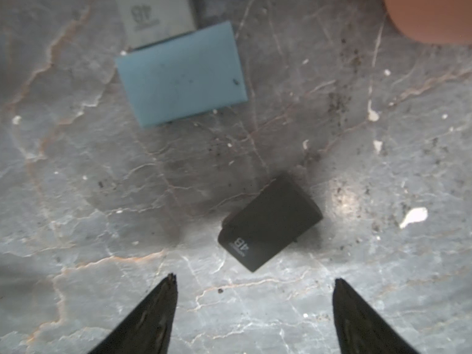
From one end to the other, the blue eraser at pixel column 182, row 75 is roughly 5 cm.
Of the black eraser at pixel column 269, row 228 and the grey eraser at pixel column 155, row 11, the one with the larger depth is the black eraser.
